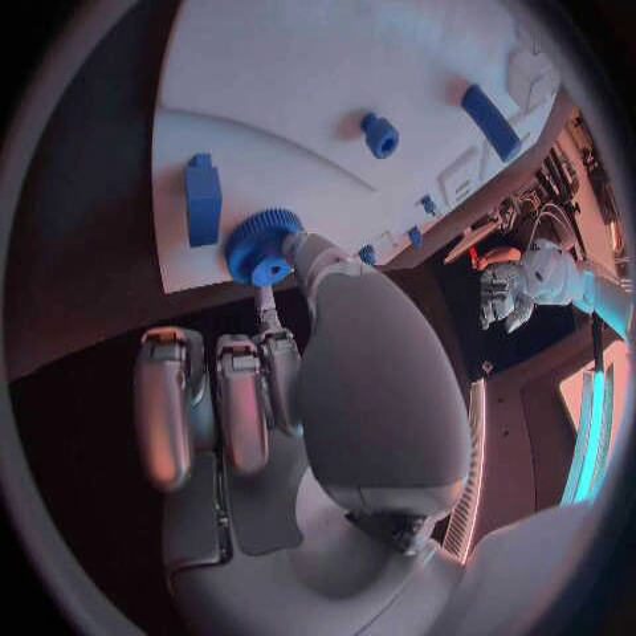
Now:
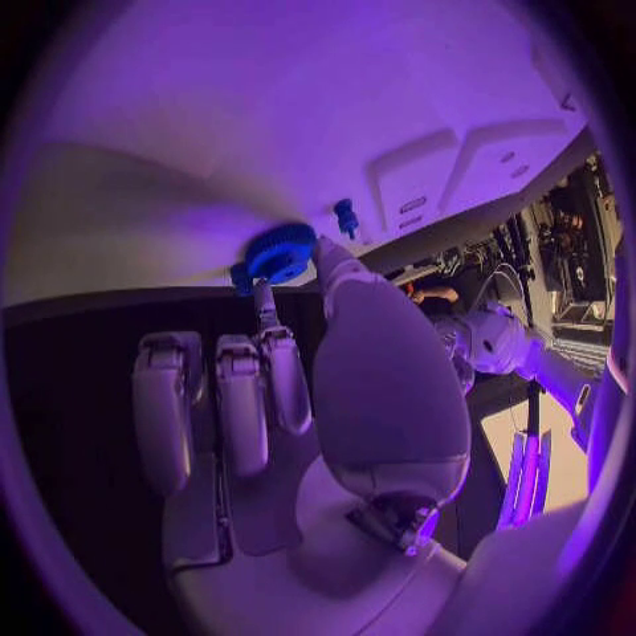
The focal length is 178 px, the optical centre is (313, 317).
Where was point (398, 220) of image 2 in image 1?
[455, 197]
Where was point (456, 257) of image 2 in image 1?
[511, 209]
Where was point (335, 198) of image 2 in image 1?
[420, 195]
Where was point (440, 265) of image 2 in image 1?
[498, 221]
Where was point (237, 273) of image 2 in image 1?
[366, 252]
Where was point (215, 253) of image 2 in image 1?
[360, 239]
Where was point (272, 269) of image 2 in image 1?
moved
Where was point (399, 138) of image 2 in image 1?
[451, 161]
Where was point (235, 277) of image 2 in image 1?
[365, 255]
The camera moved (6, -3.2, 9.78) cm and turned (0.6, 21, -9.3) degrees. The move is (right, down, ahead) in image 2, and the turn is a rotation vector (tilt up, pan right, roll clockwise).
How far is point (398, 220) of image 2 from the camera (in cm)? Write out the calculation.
Same point in image 1: (455, 197)
Lens distortion: too large to triangulate
Depth by eye ≈ 14.5 cm
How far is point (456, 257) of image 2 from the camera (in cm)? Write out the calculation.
Same point in image 1: (511, 209)
Lens distortion: too large to triangulate
Depth by eye ≈ 102.3 cm
